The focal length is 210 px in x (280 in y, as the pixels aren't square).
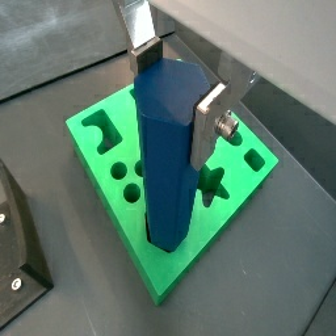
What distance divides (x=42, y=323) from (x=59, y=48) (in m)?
0.370

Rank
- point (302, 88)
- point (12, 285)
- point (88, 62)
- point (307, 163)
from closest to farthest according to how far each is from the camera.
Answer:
point (302, 88)
point (12, 285)
point (307, 163)
point (88, 62)

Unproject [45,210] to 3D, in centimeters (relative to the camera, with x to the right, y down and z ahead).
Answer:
(-17.1, 4.6, 29.1)

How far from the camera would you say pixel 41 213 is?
0.949 ft

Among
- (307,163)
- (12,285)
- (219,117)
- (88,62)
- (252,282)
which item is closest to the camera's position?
(219,117)

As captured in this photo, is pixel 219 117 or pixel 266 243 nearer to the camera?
pixel 219 117

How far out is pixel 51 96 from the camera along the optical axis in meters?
0.393

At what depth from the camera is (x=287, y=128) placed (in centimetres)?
37.2

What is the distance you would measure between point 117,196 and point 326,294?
29.6cm

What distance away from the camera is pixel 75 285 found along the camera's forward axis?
0.828ft

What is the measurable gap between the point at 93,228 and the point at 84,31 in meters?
0.322

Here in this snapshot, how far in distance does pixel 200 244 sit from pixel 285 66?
7.65 inches

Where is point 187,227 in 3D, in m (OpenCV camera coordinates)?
(0.024, 0.047, 0.214)

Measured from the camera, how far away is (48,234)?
0.909 feet

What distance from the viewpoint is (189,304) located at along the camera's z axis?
0.254 m

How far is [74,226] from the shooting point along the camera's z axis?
0.285 meters

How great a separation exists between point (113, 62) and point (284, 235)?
16.38 inches

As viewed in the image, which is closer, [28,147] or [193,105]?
[193,105]

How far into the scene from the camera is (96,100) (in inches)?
15.70

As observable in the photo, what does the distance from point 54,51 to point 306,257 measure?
51.8 centimetres

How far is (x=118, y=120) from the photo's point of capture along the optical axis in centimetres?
31.3

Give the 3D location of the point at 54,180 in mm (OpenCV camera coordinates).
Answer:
(-169, 15, 314)

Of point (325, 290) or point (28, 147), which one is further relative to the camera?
point (28, 147)
